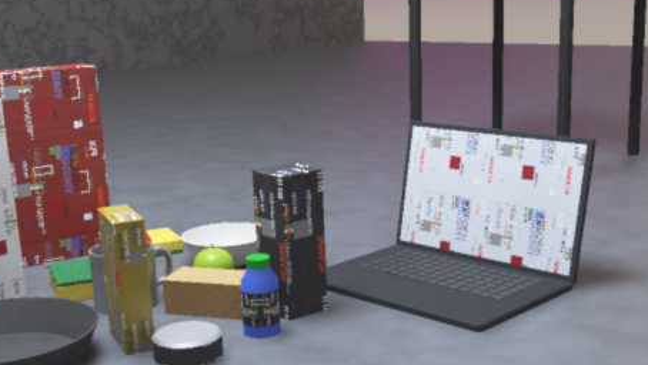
Operator: Let me know the depth of the box located at (293, 234). Measure in m.
Robot: The camera is 1.29 meters from the box located at (293, 234).
Operator: Depth to the can located at (187, 345), please. Measure in m.
Robot: The can located at (187, 345) sits about 1.15 meters away.
Operator: which of the spot at pixel (263, 144) and the bottle located at (260, 298) does the camera see from farther away
Robot: The spot at pixel (263, 144).
Operator: Please compare the spot at pixel (179, 248) and the spot at pixel (261, 268) and say which is nearer to the camera.
Robot: The spot at pixel (261, 268), it seems.
Operator: What's the camera depth reading for the spot at pixel (317, 271)? Measure in m.
Robot: About 1.33 meters.
Operator: Estimate the real-world distance between the bottle located at (260, 298) and the can located at (187, 345). Measure in m.
Robot: Roughly 0.13 meters.
Operator: How much distance separates the camera from the spot at pixel (80, 127)? Measure in m.
Robot: I'd estimate 1.63 meters.
Operator: Tell me the distance from the camera to the spot at pixel (363, 233). Measure in m.
Robot: Its depth is about 1.74 meters.
